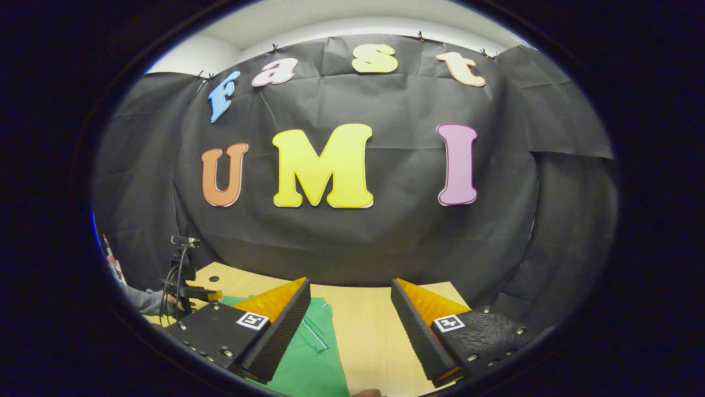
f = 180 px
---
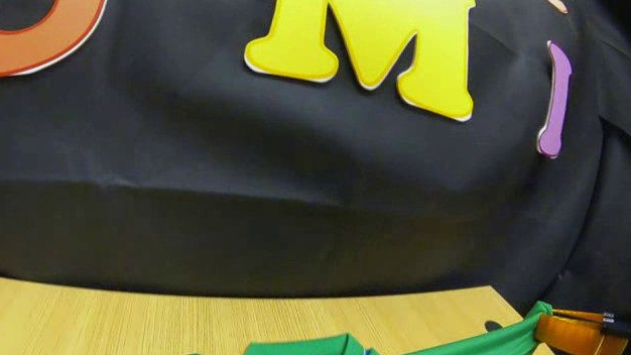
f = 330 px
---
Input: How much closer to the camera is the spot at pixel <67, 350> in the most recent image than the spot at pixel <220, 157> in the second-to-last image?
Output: 0.380m.
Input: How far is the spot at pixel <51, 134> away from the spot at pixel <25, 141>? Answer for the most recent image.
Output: 0.036m.
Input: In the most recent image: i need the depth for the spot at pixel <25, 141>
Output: 0.247m.
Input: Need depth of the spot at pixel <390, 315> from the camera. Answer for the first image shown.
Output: 0.433m.
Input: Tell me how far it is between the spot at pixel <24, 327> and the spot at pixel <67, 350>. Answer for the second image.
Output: 0.071m.
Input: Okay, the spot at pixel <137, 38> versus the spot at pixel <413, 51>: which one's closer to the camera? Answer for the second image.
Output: The spot at pixel <137, 38>.
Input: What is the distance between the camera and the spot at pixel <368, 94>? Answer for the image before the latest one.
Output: 0.535m.
